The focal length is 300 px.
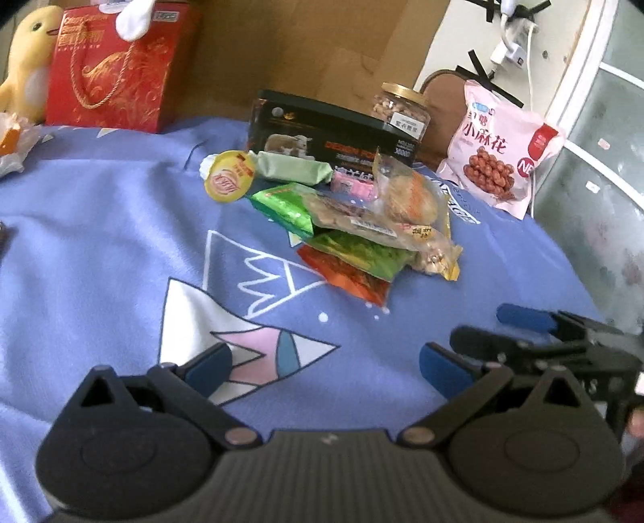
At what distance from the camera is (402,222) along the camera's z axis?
0.285m

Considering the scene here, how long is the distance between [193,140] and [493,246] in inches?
16.36

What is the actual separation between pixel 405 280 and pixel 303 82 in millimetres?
409

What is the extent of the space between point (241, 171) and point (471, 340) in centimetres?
22.7

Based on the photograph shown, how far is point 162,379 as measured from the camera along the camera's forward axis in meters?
0.076

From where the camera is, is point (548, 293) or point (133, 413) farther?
point (548, 293)

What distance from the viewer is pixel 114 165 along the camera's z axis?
22.8cm

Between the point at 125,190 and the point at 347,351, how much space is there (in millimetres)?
224

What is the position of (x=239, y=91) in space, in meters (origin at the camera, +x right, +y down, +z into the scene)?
(-0.152, -0.314, 0.424)

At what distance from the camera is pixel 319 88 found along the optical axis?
1.496 feet

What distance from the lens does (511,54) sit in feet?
1.257

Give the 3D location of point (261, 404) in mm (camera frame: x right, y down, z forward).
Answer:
(-33, 62, 133)

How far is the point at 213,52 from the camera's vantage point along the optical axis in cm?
36.1

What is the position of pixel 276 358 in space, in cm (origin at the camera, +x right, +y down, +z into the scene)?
(-2.8, 4.4, 15.6)

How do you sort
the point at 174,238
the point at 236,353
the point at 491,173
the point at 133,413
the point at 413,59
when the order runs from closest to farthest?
the point at 133,413, the point at 236,353, the point at 174,238, the point at 413,59, the point at 491,173

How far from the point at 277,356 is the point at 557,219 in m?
0.762

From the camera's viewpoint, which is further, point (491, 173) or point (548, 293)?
point (491, 173)

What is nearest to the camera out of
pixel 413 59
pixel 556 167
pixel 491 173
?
pixel 413 59

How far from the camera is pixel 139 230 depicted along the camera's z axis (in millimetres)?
182

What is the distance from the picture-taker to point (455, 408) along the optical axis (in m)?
0.066

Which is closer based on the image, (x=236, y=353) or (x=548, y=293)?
(x=236, y=353)

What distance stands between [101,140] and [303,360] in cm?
35.1

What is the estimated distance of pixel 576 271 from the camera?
1.716 feet
